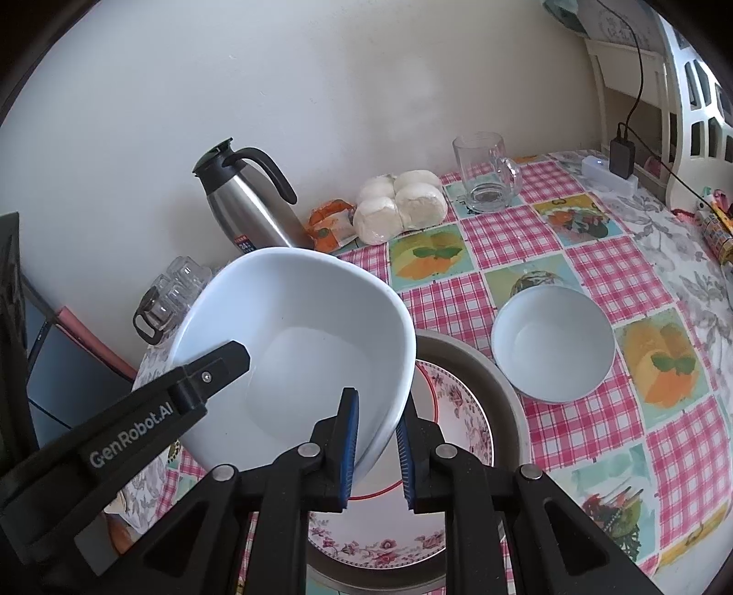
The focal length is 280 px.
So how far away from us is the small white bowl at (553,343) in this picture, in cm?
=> about 21.9 cm
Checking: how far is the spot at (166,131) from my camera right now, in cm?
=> about 40.7 cm
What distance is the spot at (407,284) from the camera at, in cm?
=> about 37.0 cm
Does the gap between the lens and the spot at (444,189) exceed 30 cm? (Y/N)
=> Y
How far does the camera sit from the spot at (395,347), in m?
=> about 0.119 m
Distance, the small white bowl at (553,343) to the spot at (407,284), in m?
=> about 0.205 m
